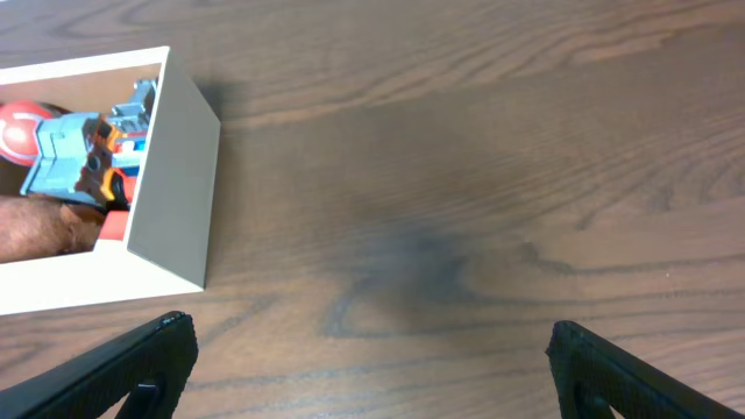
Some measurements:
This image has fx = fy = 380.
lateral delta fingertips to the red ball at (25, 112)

It's 30.0 cm to the left.

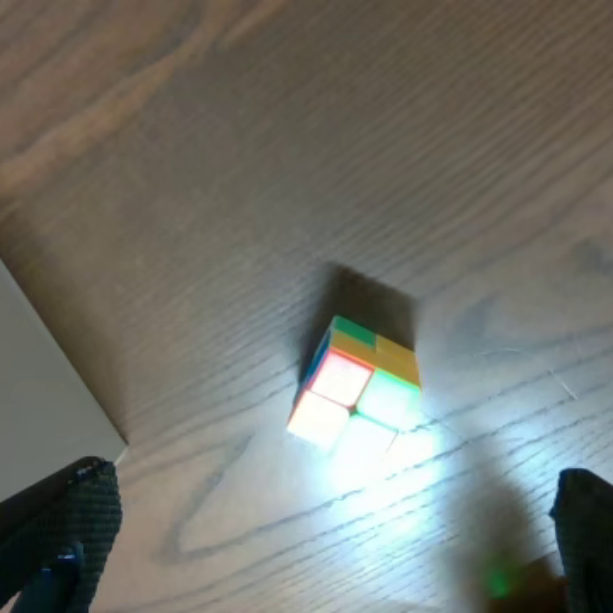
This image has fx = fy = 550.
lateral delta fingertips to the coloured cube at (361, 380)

It's 1.3 cm to the right.

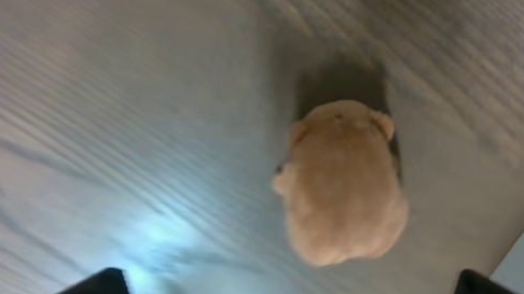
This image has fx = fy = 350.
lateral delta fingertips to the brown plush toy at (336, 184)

It's 3.0 cm to the right.

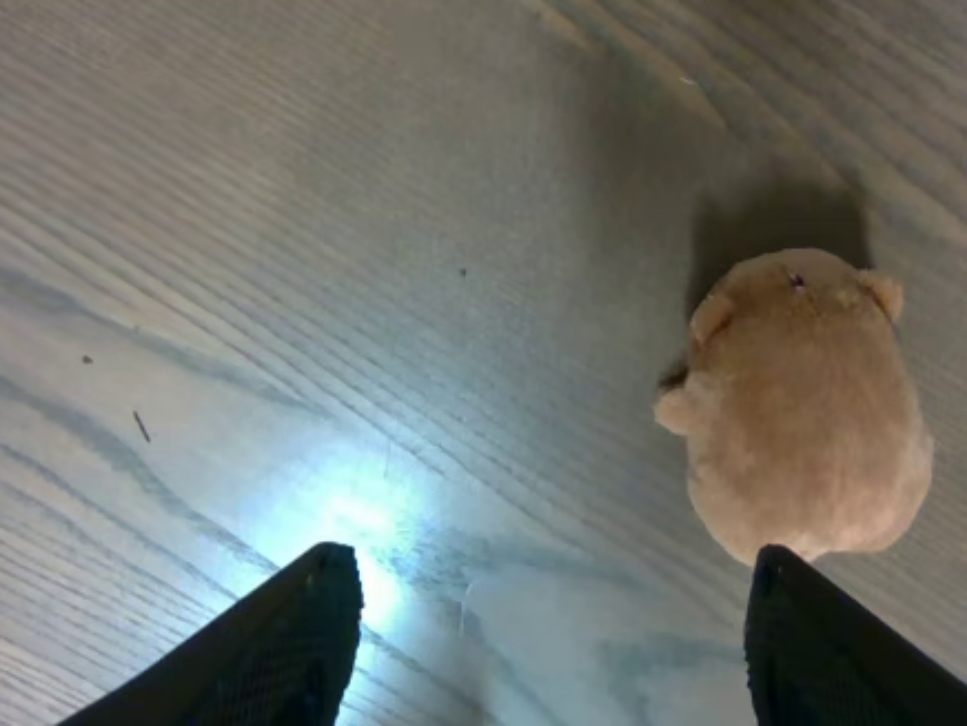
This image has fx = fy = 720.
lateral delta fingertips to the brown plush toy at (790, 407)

It's 7.6 cm to the right.

